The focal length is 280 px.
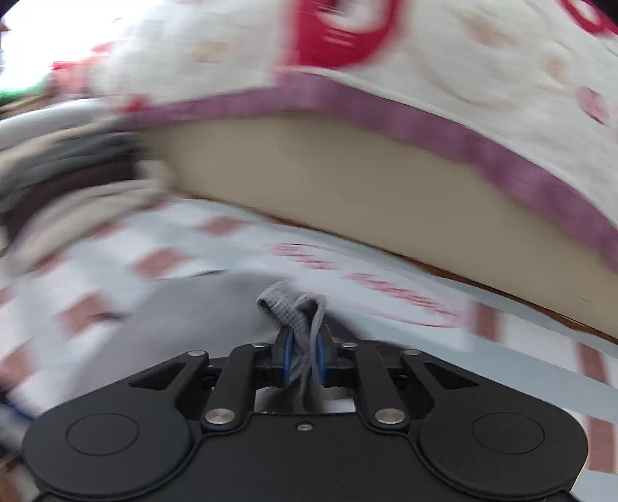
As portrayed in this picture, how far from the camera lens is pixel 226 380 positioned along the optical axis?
7.3 centimetres

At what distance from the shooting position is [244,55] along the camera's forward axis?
1.257 ft

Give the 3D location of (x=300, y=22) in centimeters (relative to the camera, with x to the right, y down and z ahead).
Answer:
(-0.2, -33.9, 28.5)

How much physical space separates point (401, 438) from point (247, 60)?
52.5 cm

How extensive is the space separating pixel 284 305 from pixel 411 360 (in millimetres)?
78

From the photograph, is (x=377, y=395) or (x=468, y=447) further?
(x=377, y=395)

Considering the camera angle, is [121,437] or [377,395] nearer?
[121,437]

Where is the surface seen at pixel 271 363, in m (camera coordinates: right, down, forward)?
(-0.011, 0.032, 0.097)

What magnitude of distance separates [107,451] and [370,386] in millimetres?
64

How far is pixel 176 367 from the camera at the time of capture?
84mm

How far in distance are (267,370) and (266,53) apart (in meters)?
0.469

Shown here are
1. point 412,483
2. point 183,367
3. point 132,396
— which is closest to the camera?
point 412,483

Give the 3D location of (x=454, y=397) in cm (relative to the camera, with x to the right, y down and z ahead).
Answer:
(3.8, 3.1, 5.9)

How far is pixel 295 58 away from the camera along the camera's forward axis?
1.066ft

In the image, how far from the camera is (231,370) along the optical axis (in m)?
0.080

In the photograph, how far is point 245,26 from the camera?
0.353 metres

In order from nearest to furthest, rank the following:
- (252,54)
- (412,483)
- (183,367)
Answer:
(412,483) → (183,367) → (252,54)

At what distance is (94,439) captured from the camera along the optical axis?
0.040 metres

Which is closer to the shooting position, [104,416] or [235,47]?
[104,416]

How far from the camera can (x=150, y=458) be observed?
4.0 cm

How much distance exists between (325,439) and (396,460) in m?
0.015

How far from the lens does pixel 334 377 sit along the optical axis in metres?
0.098

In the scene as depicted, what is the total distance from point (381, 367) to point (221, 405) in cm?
4.8
